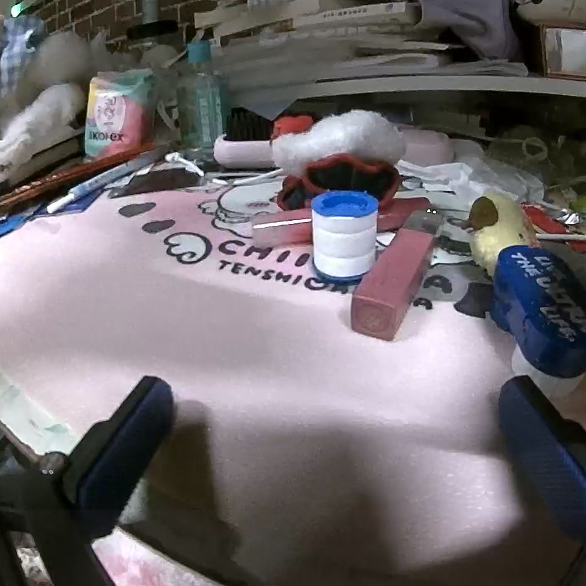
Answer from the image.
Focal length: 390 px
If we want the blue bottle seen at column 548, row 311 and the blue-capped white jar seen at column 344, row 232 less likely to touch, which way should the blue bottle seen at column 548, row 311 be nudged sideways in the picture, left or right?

Right.

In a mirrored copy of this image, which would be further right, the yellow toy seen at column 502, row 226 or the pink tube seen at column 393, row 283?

The pink tube.

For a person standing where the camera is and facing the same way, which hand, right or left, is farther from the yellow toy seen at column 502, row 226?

Left.

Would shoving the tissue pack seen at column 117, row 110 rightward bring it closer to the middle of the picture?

Yes.

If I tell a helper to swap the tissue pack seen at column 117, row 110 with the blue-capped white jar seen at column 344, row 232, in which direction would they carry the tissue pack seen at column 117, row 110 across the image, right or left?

Right.

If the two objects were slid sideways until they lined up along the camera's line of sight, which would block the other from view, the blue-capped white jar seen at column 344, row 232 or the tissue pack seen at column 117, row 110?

The blue-capped white jar.

